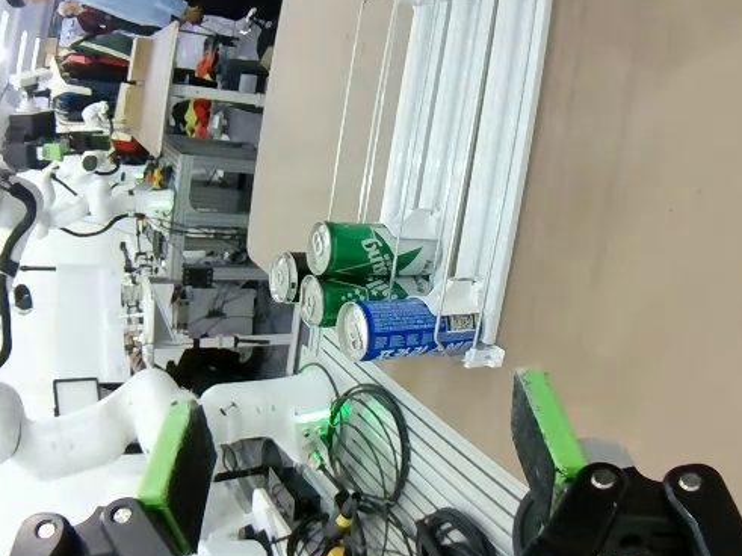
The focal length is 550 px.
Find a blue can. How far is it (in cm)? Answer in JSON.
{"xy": [377, 330], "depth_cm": 45.0}
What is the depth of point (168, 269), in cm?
262.7
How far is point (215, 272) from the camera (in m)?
2.773
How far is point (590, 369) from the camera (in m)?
0.429
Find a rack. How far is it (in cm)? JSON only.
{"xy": [467, 92], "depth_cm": 55.0}
